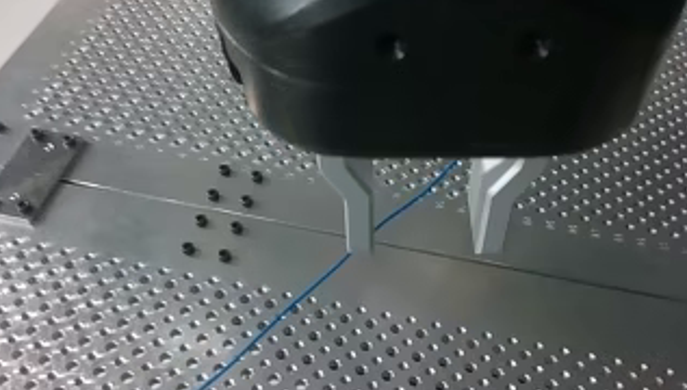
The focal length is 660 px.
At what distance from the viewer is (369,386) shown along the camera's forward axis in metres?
0.474

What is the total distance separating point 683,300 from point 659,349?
0.190 feet

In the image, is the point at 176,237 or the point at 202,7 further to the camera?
the point at 202,7

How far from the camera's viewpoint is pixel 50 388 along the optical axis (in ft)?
1.510

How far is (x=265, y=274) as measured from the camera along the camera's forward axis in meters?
0.529

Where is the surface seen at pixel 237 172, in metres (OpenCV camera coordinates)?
(-0.096, -0.020, 0.600)

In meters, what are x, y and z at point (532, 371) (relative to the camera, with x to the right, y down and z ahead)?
(0.141, 0.132, 0.484)

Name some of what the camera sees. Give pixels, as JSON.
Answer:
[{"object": "thin blue cable", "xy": [265, 330]}]

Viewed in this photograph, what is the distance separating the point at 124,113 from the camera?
0.642 m

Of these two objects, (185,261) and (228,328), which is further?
(185,261)

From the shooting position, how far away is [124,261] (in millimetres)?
531

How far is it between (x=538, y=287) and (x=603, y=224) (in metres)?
0.100

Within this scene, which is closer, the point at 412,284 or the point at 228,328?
the point at 228,328

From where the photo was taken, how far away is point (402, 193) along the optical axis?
1.948 ft

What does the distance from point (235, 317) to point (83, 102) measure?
0.285 metres

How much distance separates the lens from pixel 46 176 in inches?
22.82

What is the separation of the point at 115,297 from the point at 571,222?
387 millimetres

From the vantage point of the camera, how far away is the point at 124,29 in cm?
72.6
